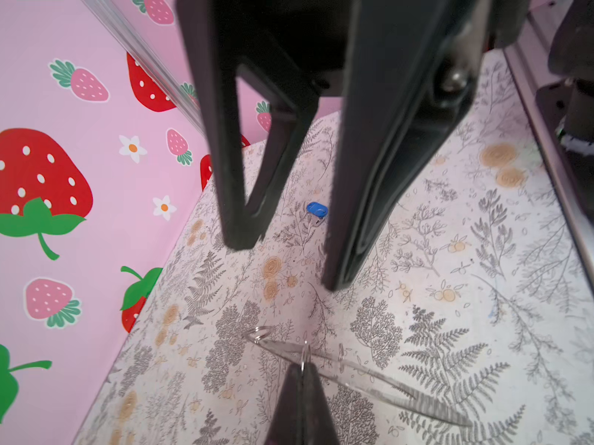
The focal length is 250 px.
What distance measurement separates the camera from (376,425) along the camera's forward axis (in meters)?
0.231

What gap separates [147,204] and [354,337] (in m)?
0.586

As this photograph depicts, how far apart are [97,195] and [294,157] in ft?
2.004

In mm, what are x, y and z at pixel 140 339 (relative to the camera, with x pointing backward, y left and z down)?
(-497, 313, 219)

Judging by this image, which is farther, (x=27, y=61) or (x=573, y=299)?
(x=27, y=61)

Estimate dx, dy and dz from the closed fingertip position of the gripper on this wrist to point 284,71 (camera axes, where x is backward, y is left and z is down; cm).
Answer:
(-1.1, 0.7, -11.2)

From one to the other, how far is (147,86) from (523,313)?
0.857 meters

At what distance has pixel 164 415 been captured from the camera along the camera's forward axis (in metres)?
0.365

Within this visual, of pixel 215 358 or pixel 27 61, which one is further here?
pixel 27 61

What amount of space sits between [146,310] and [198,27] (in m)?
0.602

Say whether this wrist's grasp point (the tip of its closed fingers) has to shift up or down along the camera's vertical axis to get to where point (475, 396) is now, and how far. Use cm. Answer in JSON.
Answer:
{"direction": "down", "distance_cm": 8.8}

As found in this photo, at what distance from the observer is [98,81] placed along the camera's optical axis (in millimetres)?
584

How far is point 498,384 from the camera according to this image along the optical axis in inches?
8.03

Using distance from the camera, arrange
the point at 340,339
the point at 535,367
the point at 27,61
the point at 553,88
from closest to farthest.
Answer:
the point at 535,367, the point at 340,339, the point at 553,88, the point at 27,61

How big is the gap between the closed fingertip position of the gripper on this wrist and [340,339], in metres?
0.223

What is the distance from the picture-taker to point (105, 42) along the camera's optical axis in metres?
0.607

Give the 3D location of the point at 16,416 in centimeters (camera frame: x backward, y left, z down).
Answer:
(-41.0, 46.7, 30.2)

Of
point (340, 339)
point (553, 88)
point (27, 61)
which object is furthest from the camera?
point (27, 61)

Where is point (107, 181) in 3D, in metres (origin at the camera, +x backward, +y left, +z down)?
(-0.571, 0.421, -0.085)

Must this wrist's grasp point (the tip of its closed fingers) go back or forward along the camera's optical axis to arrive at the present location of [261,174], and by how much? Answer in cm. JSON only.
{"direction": "forward", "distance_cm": 2.0}

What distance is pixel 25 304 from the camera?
44.1 cm

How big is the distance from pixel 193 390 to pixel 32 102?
0.575 metres

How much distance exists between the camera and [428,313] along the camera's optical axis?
0.262 m

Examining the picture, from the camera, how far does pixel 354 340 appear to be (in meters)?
0.285

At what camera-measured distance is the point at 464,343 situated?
231mm

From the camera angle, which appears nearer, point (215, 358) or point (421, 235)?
point (421, 235)

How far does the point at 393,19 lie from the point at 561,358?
28.5cm
